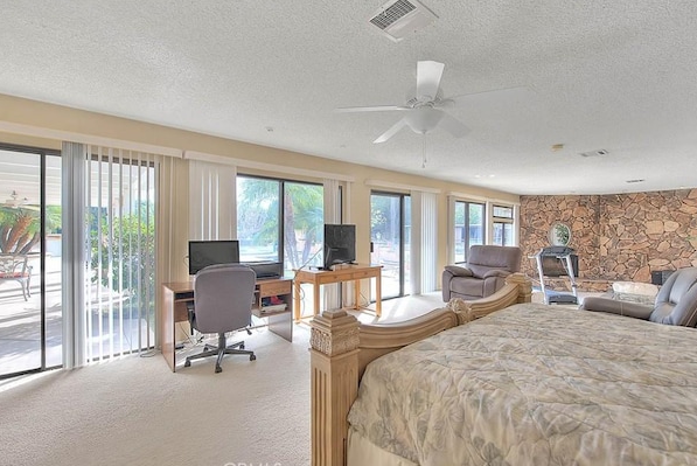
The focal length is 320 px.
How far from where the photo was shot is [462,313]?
6.48 ft

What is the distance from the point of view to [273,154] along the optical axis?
4168 millimetres

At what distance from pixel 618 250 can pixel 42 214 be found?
35.7 feet

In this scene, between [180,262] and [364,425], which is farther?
[180,262]

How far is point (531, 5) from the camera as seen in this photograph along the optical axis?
1.49 metres

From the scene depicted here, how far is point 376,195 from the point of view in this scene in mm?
5639

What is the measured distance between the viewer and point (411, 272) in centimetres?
609

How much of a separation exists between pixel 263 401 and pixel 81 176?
258 centimetres

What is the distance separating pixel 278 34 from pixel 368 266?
3.46 m

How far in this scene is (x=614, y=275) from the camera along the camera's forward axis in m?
7.96

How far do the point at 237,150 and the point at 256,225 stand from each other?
0.98 meters

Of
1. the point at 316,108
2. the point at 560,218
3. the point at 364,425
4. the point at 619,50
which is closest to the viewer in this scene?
the point at 364,425

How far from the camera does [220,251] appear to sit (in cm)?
343

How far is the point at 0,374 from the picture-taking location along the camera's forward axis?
2709mm

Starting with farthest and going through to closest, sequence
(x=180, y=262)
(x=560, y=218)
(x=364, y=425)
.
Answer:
(x=560, y=218) > (x=180, y=262) > (x=364, y=425)

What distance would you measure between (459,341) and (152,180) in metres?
3.29

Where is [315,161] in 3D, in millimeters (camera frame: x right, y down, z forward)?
(-476, -1044, 4622)

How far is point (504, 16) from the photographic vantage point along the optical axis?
5.16 feet

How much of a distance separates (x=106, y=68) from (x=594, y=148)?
5.07 m

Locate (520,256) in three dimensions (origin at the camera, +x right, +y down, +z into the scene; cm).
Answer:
(293, 39, 540)

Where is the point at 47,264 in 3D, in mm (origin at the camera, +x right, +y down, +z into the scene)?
(-2731, 284, 2894)

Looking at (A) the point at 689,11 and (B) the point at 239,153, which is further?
(B) the point at 239,153

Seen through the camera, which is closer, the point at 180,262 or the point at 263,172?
the point at 180,262
